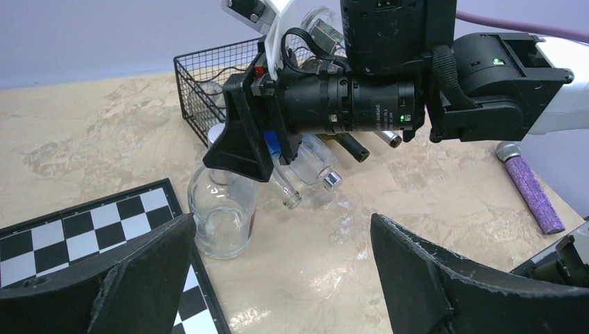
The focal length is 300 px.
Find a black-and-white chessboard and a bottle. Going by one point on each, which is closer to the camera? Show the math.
Black-and-white chessboard: at (57, 239), depth: about 42.0 cm
Bottle: at (221, 191), depth: about 36.2 cm
Depths: 36.2 < 42.0
Answer: bottle
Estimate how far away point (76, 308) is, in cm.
6.5
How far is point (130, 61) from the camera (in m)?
0.68
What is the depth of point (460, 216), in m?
0.62
